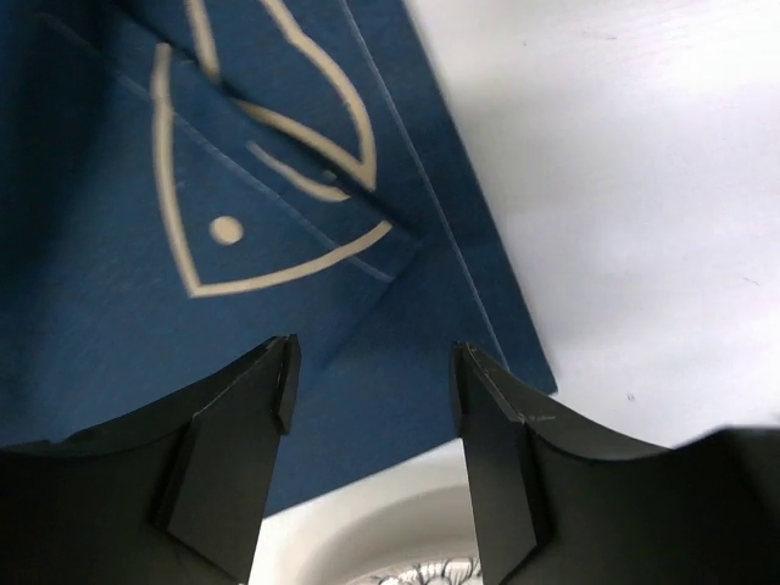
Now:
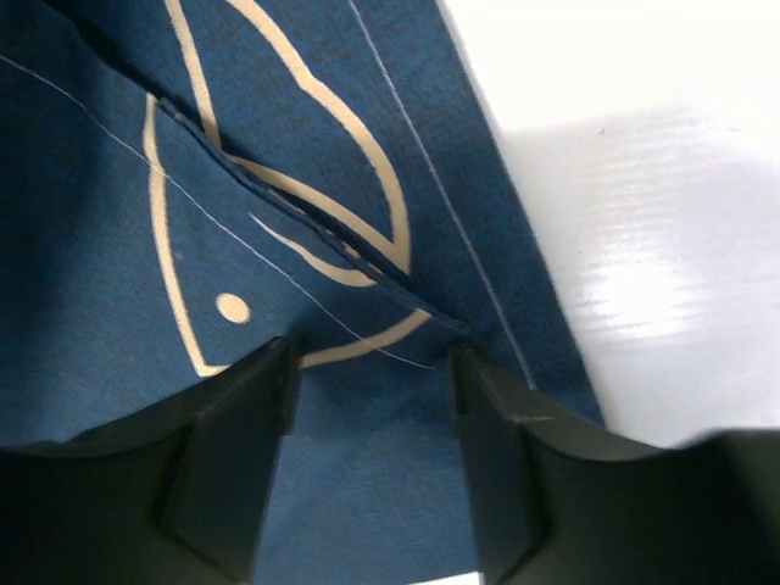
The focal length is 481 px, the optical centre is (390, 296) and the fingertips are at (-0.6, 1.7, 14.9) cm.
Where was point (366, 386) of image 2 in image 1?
[344, 287]
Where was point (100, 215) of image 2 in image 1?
[106, 150]
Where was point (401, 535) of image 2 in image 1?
[373, 425]
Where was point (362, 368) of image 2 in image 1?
[342, 271]
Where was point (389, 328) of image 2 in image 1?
[360, 236]
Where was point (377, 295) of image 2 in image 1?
[350, 208]
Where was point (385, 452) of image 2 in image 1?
[357, 353]
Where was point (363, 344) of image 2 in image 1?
[340, 251]
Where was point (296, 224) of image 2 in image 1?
[287, 152]
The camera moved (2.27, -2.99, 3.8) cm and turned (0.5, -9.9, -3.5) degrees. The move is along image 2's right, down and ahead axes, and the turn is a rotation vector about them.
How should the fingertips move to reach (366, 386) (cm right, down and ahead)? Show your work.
Match in image 1: (344, 287)
Lens distortion: small
Corrected for the turn = (344, 287) rotated by (-0.5, 9.9, 3.5) degrees = (428, 291)
Disparity in y = 291 - 386 = -95 px
Pixels from centre = 291 - 296 = -5 px
Depth = (focal length * move down - pixels from centre * move ahead) / disparity = (481 * (-2.99) - (-5) * 3.8) / (-95) = (-1438.19 - (-19)) / (-95) = -1419.19 / (-95) = 14.9 cm
Right of the camera = (x - centre x) * depth / focal length = (366 - 390) * 14.9 / 481 = -0.7 cm
Down from the camera = (y - centre y) * depth / focal length = (386 - 296) * 14.9 / 481 = 2.8 cm
Offset = (right, down, depth) - fingertips = (-0.7, 2.8, 14.9) - (-0.6, 1.7, 14.9) = (-0.1, 1.1, 0.0) cm
Between the fingers? yes
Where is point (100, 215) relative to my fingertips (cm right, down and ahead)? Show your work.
Match in image 1: (106, 150)
Lens distortion: small
Corrected for the turn = (106, 150) rotated by (-0.5, 9.9, 3.5) degrees = (217, 153)
Disparity in x = 217 - 100 = 117 px
Pixels from centre = 217 - 390 = -173 px
Depth = (focal length * move right - pixels from centre * move ahead) / disparity = (481 * 2.27 - (-173) * 3.8) / 117 = (1091.87 - (-657.4)) / 117 = 1749.27 / 117 = 15.0 cm
Right of the camera: about -9.2 cm
Down from the camera: about -2.6 cm
Offset = (right, down, depth) - fingertips = (-9.2, -2.6, 15.0) - (-0.6, 1.7, 14.9) = (-8.6, -4.3, 0.1) cm
Between the fingers? no
